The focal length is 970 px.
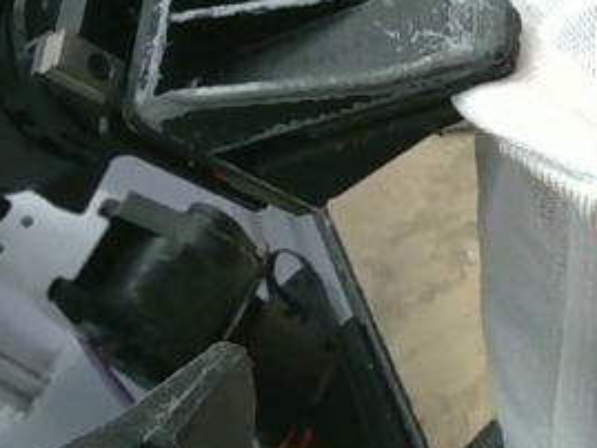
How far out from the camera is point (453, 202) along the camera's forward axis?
57.1 centimetres

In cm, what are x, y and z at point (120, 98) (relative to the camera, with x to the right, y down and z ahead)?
(-3.8, -2.7, 21.8)

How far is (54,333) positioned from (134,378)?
0.367 m

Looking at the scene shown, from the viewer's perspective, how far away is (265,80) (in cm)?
21.1

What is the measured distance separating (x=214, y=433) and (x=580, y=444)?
107 mm

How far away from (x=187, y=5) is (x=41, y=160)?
0.313ft

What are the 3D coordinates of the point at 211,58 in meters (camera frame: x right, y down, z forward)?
(-0.018, -0.036, 0.220)

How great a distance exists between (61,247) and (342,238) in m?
0.217

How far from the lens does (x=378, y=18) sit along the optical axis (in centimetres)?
19.4

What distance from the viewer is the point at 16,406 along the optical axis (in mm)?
832

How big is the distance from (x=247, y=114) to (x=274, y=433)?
1.139ft

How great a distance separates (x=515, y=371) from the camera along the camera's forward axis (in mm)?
218

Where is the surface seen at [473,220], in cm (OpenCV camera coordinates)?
(10.1, -0.2, 54.5)

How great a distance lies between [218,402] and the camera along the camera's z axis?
12.6 centimetres

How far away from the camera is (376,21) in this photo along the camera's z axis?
194 mm

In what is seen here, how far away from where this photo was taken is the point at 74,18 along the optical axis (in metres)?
0.223

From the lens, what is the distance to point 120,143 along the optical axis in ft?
0.742
